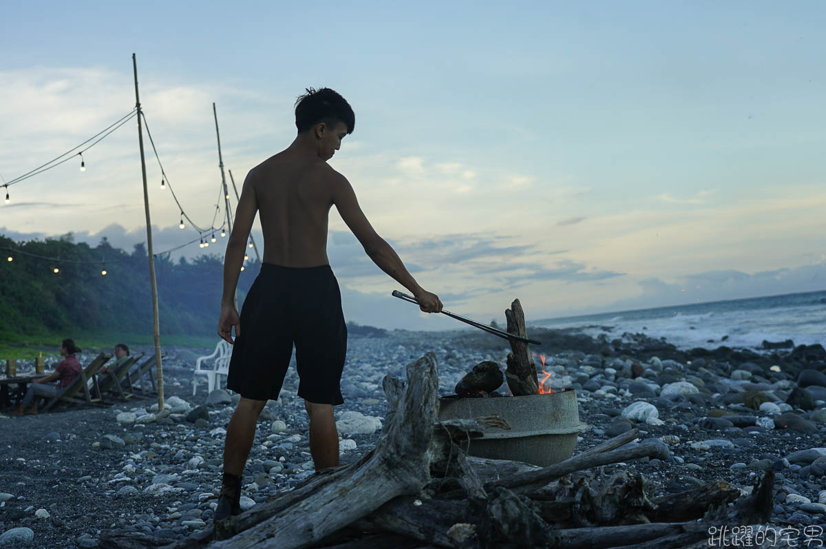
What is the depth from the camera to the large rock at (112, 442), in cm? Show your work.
Edge pixels: (98, 442), (125, 443)
Actual span across the line of sight ≈ 30.9 cm
Span in pixels = √((125 − 98)² + (443 − 442)²) = 27 px
Focal length ≈ 660 px
Depth = focal length × actual span / span in pixels = 660 × 30.9 / 27 = 755.3 cm
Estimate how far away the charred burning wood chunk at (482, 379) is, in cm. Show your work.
Edge pixels: (455, 395), (500, 369)
Actual span across the line of sight ≈ 30.0 cm
Span in pixels = √((500 − 455)² + (395 − 369)²) = 52 px
Depth = focal length × actual span / span in pixels = 660 × 30.0 / 52 = 380.8 cm
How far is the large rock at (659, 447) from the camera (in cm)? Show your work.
Edge pixels: (649, 437), (666, 460)
Actual span across the line of sight ≈ 25.0 cm
Span in pixels = √((666 − 649)² + (460 − 437)²) = 29 px
Depth = focal length × actual span / span in pixels = 660 × 25.0 / 29 = 569.0 cm
